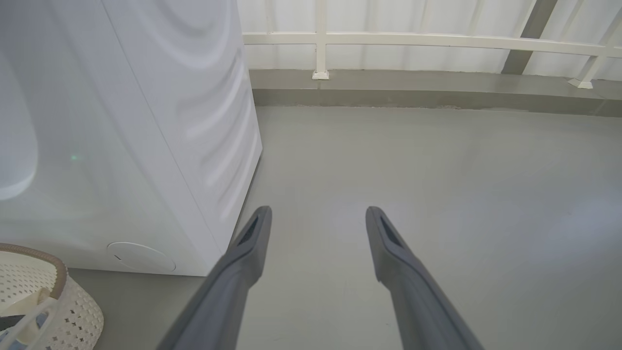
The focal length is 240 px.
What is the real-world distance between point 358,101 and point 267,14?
0.466 metres

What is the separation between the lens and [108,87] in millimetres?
203

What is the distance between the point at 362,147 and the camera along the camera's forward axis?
758 mm

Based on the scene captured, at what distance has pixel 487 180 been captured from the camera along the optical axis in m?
0.628

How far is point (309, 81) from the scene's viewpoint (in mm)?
990

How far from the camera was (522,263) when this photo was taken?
0.451 metres

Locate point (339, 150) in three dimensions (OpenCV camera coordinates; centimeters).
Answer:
(9.2, -7.7, 74.9)

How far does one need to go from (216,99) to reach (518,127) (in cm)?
98.6

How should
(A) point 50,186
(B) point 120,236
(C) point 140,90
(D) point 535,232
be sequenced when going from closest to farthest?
(C) point 140,90
(A) point 50,186
(B) point 120,236
(D) point 535,232

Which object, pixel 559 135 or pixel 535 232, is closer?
pixel 535 232

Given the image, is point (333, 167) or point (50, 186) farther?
point (333, 167)

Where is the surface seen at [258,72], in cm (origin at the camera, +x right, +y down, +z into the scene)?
(-23.4, -47.1, 109.3)

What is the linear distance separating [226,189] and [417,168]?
0.506 metres

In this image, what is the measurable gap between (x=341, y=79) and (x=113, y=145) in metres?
0.936

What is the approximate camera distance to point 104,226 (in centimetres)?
33.6

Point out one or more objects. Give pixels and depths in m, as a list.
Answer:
- white railing (413, 41): 0.853 m
- white washing machine (121, 121): 0.219 m

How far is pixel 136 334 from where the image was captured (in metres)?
0.378

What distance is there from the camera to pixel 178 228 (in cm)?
32.8
